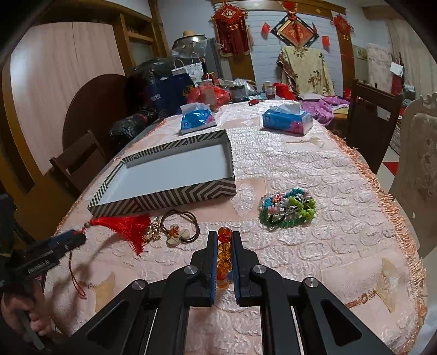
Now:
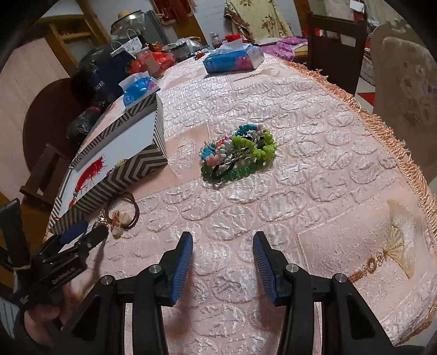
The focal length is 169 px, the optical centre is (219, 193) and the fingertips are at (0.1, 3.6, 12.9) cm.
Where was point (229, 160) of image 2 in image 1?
[282, 213]
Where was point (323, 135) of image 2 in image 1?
[348, 208]
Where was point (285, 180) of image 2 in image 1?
[317, 235]
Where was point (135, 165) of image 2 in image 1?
[211, 187]
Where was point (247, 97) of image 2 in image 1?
[297, 162]
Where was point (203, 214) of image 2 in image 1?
[258, 246]
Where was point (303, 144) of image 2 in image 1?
[333, 212]
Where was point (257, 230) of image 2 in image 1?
[295, 264]
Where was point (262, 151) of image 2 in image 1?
[307, 212]
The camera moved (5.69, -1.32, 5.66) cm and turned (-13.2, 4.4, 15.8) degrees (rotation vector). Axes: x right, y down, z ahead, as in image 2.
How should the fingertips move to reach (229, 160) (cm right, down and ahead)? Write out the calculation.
Match in image 1: (282, 213)
Lens distortion: too large to triangulate
Estimated depth: about 16.1 cm
Right of the camera = (x - centre x) * depth / focal length = (229 - 219) * 16.1 / 169 = 1.0 cm
Down from the camera = (y - centre y) * depth / focal length = (160 - 193) * 16.1 / 169 = -3.1 cm
Offset = (right, down, depth) - fingertips = (1.0, -3.1, 16.1) - (0.1, 3.6, 12.9) = (0.9, -6.7, 3.2) cm
Between the fingers? no
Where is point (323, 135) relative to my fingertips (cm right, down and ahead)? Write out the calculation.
Match in image 1: (348, 208)
Lens distortion: too large to triangulate
Estimated depth: about 15.3 cm
Right of the camera: about 11.5 cm
Down from the camera: about -6.4 cm
Offset = (right, down, depth) - fingertips = (11.5, -6.4, 15.3) - (0.1, 3.6, 12.9) = (11.4, -10.0, 2.4) cm
Between the fingers? no
